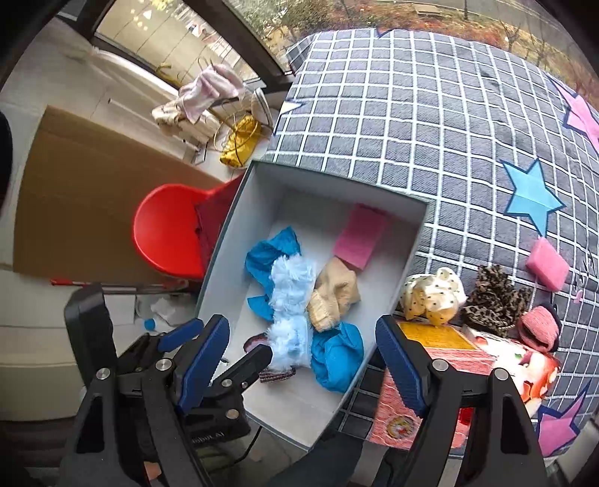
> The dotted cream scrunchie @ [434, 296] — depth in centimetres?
19.2 centimetres
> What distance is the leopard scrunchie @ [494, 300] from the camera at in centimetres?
19.9 centimetres
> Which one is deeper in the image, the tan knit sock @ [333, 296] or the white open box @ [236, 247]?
the white open box
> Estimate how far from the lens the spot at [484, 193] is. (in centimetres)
23.0 centimetres
